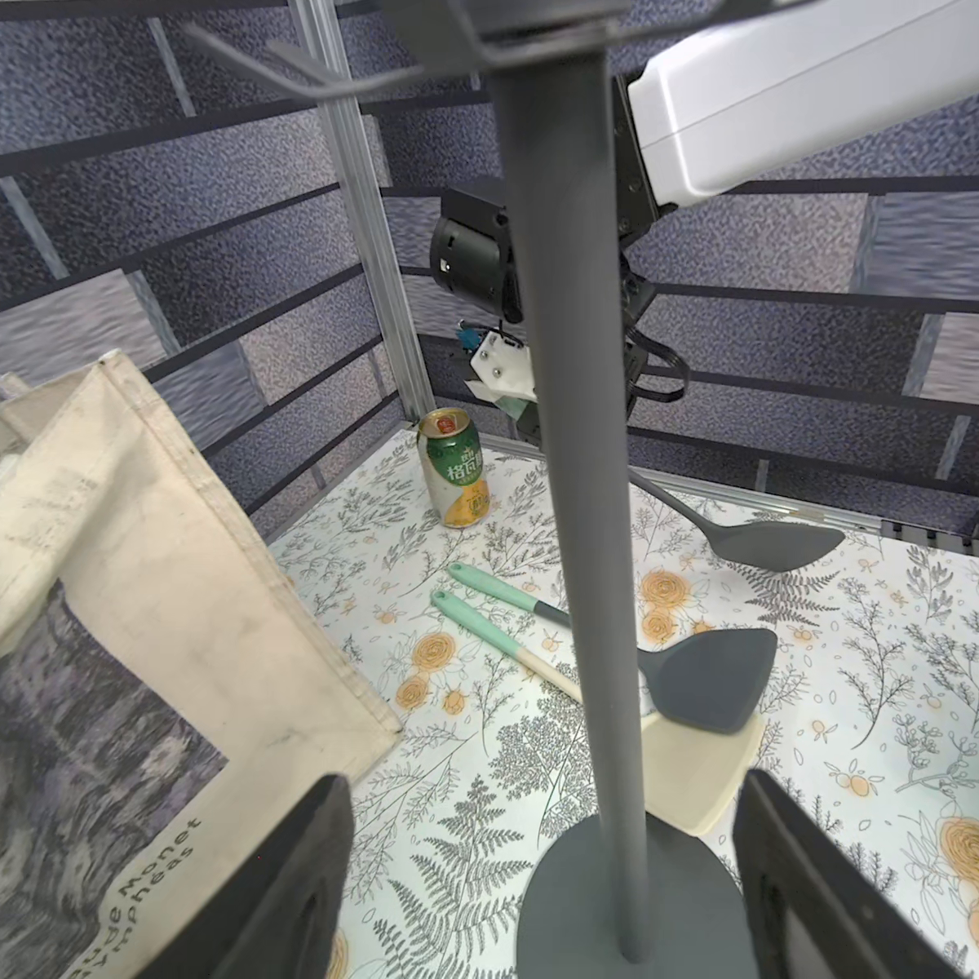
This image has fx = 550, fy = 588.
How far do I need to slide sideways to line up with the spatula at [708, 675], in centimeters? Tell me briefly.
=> Approximately 13.3 cm right.
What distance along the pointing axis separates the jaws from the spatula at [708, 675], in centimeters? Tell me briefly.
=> Estimated 25.1 cm.
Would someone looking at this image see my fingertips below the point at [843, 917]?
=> No.
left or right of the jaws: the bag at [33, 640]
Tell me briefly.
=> I'm going with left.
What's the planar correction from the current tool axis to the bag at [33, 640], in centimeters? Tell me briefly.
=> It's 20.9 cm left and 6.9 cm down.
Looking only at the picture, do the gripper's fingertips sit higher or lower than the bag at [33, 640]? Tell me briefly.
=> In the picture, the gripper's fingertips appear lower than the bag at [33, 640].
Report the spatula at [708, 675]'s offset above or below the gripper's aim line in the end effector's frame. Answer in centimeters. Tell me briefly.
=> Shift 22.1 cm down.
